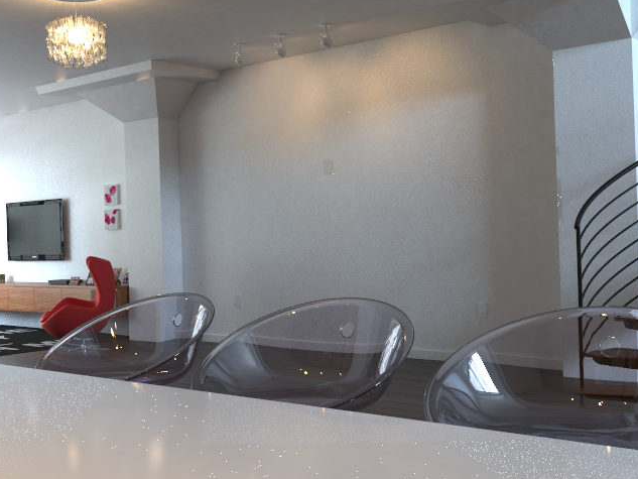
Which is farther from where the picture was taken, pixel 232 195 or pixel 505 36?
pixel 232 195

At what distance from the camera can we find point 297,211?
9.13 m

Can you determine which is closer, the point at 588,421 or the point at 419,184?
the point at 588,421

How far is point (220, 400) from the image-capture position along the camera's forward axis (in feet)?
5.72

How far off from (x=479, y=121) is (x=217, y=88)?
3.22 metres

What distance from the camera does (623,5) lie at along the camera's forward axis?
262 inches

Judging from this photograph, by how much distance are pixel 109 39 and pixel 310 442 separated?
7162 mm

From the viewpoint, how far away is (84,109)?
1127 centimetres

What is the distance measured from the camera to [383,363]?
212 centimetres

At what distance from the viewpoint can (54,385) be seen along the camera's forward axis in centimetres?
196

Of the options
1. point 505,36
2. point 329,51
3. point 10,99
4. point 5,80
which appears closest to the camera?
point 505,36

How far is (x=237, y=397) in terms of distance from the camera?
69.8 inches

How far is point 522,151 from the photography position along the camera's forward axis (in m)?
7.63

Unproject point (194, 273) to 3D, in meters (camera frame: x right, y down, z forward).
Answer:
(-1.42, 0.39, 10.10)

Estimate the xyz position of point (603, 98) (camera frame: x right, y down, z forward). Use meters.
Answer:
(2.13, -1.06, 6.91)

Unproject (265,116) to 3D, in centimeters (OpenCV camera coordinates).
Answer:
(-56, -129, 937)

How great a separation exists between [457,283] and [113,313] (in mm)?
5674

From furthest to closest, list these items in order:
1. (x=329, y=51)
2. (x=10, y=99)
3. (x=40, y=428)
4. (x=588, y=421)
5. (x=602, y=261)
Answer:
(x=10, y=99)
(x=329, y=51)
(x=602, y=261)
(x=588, y=421)
(x=40, y=428)

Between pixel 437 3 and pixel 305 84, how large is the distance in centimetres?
234

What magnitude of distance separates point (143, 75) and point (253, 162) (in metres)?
1.48

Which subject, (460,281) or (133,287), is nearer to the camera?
(460,281)

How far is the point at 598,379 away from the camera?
182 centimetres

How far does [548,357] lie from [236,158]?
7.97 metres
